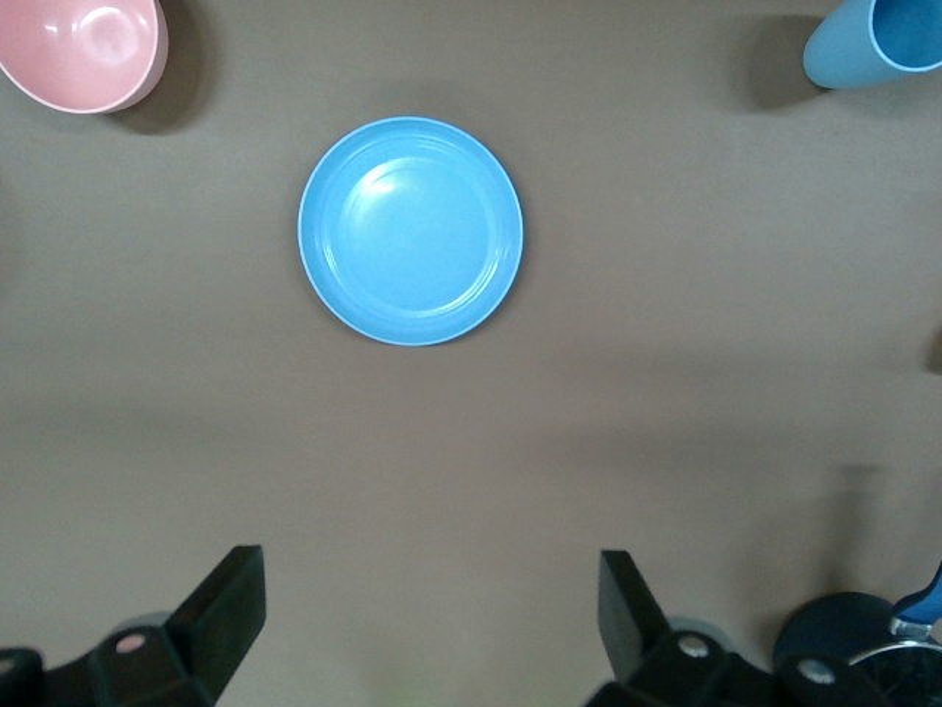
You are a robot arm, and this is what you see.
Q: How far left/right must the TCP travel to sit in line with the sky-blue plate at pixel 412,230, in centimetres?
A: 4.2 cm left.
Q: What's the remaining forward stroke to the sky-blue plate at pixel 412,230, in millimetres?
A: Approx. 376 mm.
